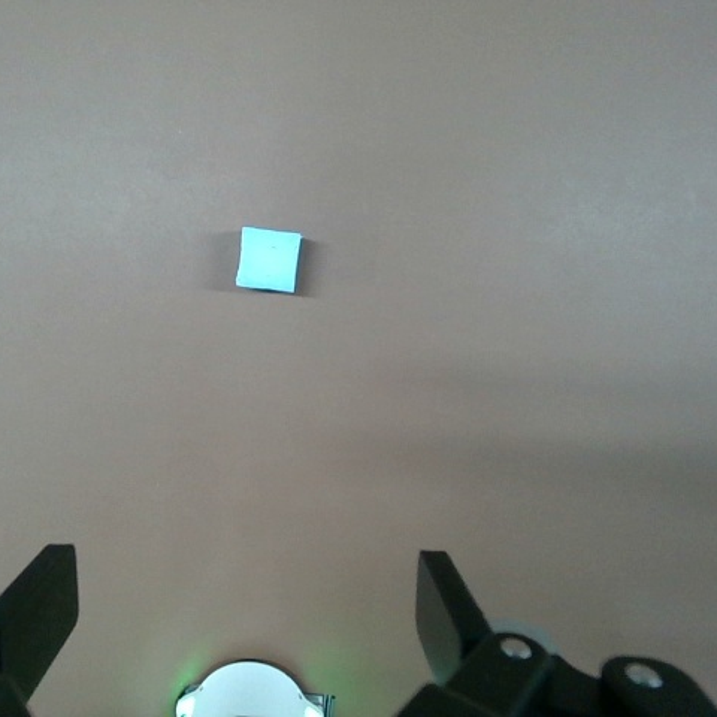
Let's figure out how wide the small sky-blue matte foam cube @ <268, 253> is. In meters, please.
The true width of the small sky-blue matte foam cube @ <268, 253> is 0.056m.
